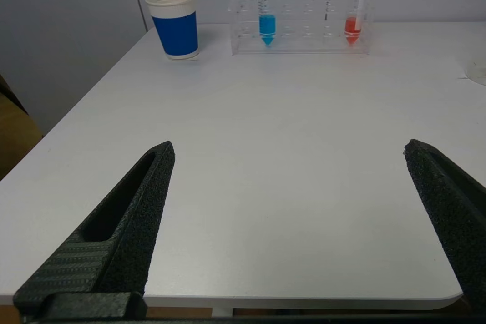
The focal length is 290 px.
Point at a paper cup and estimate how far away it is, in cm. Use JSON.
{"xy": [173, 10], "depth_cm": 44.5}
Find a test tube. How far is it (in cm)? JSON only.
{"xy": [265, 16], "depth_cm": 49.1}
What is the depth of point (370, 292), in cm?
20.4
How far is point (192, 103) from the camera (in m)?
0.395
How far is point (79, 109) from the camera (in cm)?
39.3
